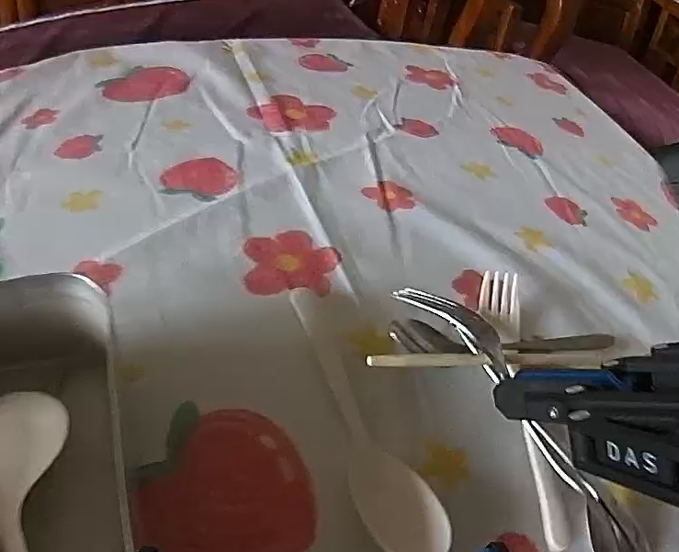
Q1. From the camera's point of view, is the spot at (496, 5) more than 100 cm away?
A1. no

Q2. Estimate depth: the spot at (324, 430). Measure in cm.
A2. 23.9 cm

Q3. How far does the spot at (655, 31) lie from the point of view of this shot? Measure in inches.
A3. 49.2 in

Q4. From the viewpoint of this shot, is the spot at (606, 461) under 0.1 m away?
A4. no

